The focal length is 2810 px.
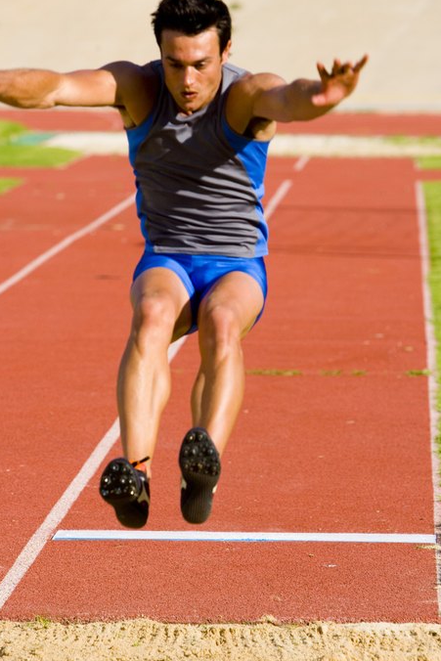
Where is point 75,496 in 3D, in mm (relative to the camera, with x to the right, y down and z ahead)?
(-745, 853, 14471)

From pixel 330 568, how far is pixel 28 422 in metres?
5.20

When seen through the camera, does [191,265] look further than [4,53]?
No

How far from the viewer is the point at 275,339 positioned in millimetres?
22096

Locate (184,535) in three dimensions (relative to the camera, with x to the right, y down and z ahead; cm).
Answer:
(-17, 98, 1342)

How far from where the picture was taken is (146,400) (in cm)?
1050

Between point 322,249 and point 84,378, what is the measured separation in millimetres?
10599

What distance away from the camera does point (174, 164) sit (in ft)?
36.8

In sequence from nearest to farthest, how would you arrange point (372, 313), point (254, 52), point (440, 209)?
point (372, 313) < point (440, 209) < point (254, 52)

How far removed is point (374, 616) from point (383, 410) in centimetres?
654

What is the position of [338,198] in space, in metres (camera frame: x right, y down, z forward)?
(1.56, -1.73, 36.94)

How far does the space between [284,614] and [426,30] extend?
54.2m

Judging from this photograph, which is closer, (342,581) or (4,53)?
(342,581)

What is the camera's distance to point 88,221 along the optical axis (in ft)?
110

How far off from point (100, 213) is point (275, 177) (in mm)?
6798

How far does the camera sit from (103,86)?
1086cm

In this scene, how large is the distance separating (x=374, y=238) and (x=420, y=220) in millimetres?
2619

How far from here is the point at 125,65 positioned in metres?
11.1

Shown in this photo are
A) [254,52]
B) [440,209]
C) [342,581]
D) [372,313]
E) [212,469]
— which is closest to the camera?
[212,469]

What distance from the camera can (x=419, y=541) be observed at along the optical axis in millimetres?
13092

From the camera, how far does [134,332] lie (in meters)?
10.7

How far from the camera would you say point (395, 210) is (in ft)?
115
